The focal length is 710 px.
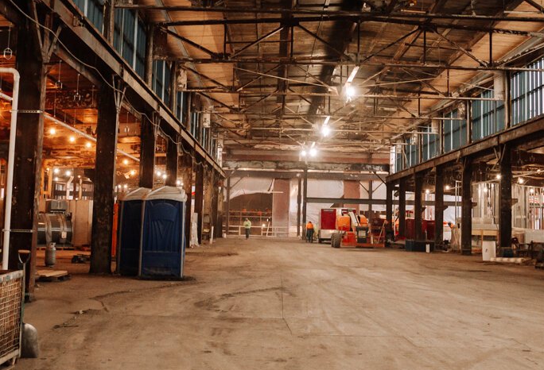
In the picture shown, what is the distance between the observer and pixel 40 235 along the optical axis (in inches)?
1252

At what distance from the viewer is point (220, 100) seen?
4085cm

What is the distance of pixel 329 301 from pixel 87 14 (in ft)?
30.7

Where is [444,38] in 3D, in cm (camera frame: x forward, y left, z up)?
(2548, -625, 537)

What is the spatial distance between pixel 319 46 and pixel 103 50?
13.8 meters

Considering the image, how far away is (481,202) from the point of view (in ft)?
202

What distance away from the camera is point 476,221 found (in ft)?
163

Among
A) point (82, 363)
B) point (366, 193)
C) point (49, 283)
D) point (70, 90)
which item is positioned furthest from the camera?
point (366, 193)

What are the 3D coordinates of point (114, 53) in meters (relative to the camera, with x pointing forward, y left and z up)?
(19.32, 4.42, 3.70)

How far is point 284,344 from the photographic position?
10.0 metres

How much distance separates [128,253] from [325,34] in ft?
40.3

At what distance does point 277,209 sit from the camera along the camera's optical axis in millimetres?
71990

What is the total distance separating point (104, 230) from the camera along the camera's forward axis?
20326 millimetres

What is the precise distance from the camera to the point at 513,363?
9.16m

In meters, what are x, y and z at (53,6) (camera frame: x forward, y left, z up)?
(14.00, 4.50, 3.67)

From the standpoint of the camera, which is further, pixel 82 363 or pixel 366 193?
pixel 366 193

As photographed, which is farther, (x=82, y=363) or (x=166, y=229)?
(x=166, y=229)

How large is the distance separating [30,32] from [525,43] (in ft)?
75.2

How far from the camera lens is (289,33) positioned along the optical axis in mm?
26144

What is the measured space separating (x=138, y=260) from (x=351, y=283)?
5.91m

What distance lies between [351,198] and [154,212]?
162ft

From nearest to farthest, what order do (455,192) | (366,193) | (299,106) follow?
(299,106) < (455,192) < (366,193)
